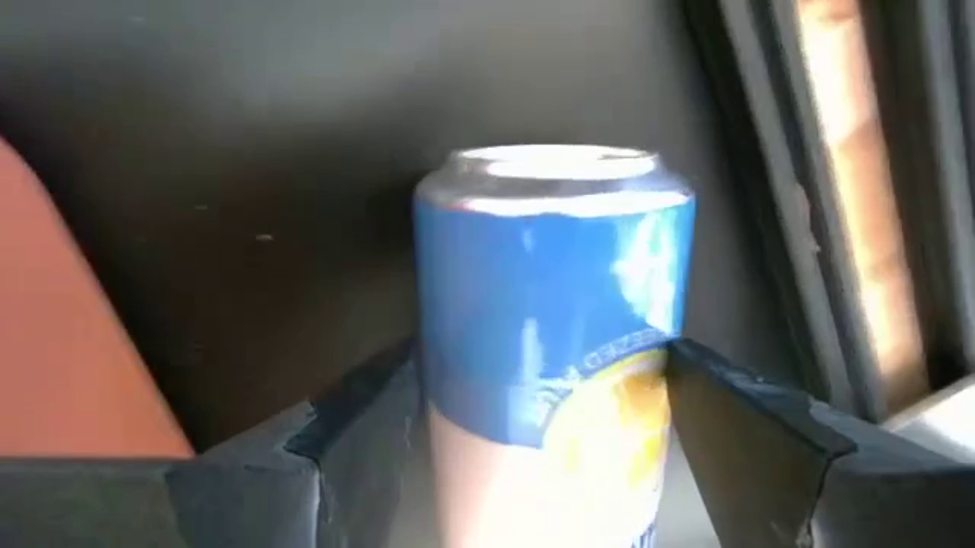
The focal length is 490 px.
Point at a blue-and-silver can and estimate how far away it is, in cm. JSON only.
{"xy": [552, 329], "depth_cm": 8.7}
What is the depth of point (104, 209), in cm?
11.4
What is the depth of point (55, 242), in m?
0.10
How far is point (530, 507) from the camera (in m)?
0.10
